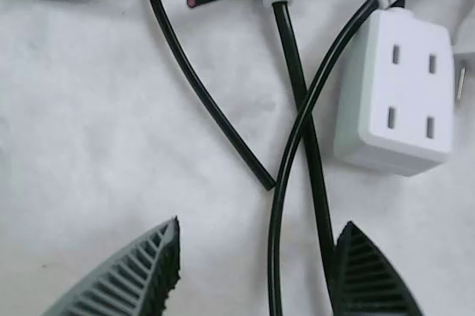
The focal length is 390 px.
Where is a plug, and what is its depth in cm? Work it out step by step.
Position in the image: (395, 111)
Edges: (389, 172), (409, 11)
Apparent size = √((409 − 389)² + (172 − 11)²) = 162 px
Real size ≈ 5.1 cm
Depth = focal length × real size ÷ apparent size = 390 × 5.1 ÷ 162 = 12.3 cm
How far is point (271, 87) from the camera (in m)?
0.131
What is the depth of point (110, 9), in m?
0.140
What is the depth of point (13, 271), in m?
0.136
